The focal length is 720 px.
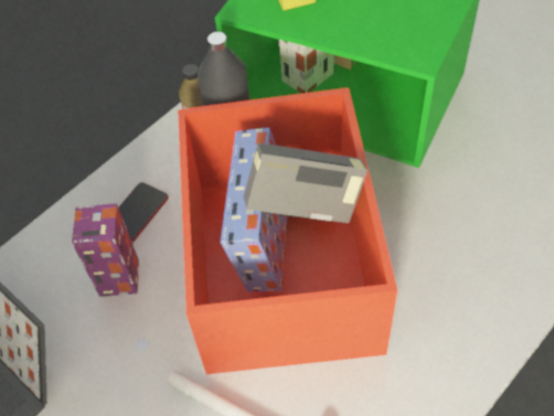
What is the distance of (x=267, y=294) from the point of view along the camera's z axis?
4.216 feet

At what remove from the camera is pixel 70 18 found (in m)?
2.782

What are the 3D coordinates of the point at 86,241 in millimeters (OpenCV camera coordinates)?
(-307, 54, 1149)

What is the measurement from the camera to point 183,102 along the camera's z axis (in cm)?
139.6

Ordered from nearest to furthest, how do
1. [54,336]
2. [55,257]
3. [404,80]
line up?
[54,336], [55,257], [404,80]

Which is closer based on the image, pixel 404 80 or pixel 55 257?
pixel 55 257

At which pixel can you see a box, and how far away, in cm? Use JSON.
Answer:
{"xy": [251, 227], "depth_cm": 111.2}

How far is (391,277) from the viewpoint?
104.6 centimetres

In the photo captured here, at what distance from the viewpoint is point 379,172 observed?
1.431 m

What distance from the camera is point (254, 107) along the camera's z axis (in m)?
1.258

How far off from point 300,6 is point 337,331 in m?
0.615

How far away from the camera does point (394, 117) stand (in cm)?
149.6

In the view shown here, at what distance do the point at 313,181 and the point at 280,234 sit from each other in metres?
0.167

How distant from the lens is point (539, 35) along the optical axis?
5.329ft

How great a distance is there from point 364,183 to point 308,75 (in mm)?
438

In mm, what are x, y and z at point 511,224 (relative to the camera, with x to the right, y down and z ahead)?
(423, 29, 1348)

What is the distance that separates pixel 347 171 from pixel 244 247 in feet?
0.643
